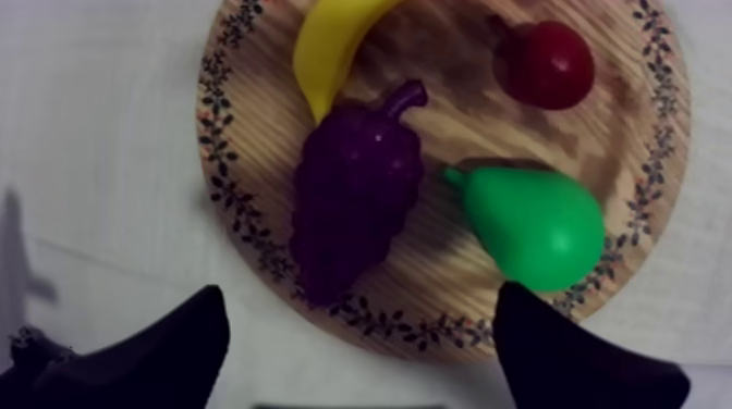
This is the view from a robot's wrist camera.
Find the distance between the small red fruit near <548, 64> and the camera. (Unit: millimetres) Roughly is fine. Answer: 182
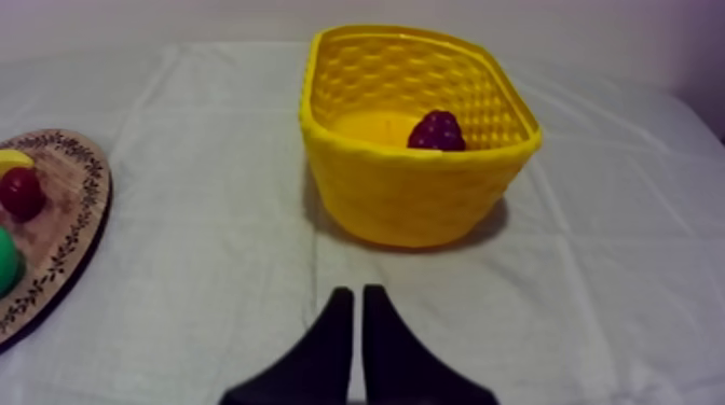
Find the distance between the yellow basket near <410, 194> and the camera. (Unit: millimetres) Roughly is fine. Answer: 278
